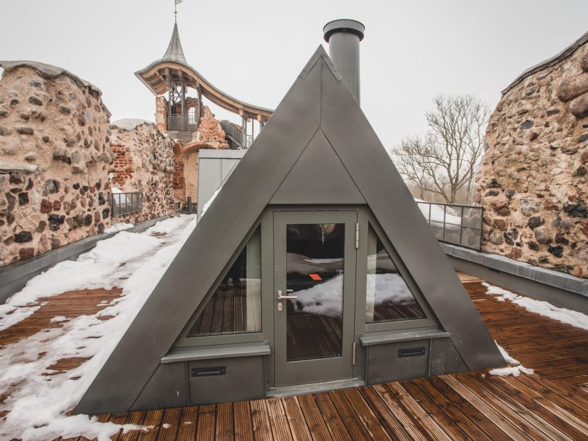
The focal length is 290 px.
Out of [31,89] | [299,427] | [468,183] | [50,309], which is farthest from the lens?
[468,183]

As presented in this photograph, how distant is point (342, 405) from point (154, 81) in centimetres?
2376

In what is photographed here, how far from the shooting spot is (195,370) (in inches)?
86.5

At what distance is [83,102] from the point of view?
5.95 metres

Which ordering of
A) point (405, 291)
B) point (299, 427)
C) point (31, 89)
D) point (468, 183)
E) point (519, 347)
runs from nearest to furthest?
point (299, 427)
point (405, 291)
point (519, 347)
point (31, 89)
point (468, 183)

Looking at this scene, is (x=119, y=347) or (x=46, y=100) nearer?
(x=119, y=347)

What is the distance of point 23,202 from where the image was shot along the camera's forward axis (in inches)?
178

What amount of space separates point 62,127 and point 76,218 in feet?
5.64

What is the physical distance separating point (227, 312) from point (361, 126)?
1.84 m

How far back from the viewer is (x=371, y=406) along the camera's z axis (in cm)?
222

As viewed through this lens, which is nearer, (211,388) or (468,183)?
(211,388)

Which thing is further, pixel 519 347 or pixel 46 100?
pixel 46 100

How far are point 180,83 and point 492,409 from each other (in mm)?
22748

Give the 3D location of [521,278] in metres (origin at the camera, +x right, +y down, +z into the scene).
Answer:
(3.74, 0.95, 4.62)

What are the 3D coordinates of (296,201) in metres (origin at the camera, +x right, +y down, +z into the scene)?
(0.02, -0.15, 2.25)

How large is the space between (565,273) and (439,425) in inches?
137

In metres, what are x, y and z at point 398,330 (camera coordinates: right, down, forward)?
(0.91, 0.95, 2.48)

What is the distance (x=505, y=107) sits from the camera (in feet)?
17.1

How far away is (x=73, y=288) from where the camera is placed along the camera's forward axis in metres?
4.60

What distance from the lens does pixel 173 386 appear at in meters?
2.18

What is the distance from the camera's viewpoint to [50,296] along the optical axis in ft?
14.2

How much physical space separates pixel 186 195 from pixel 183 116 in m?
6.08

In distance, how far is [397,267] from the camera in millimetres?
2452
